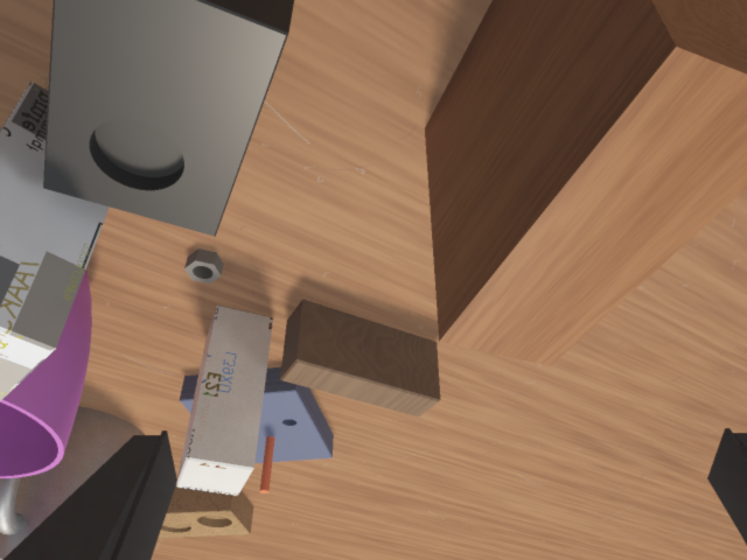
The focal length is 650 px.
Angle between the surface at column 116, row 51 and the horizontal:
0°
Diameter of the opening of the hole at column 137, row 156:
2.4cm
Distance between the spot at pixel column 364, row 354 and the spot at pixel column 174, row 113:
15.3cm
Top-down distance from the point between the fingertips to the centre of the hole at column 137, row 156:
7.8cm
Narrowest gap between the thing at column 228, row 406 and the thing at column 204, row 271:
2.3cm
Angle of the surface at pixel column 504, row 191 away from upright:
0°
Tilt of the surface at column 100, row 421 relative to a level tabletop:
89°
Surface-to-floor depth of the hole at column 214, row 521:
0.6cm
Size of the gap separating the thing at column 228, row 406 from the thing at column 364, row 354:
0.6cm
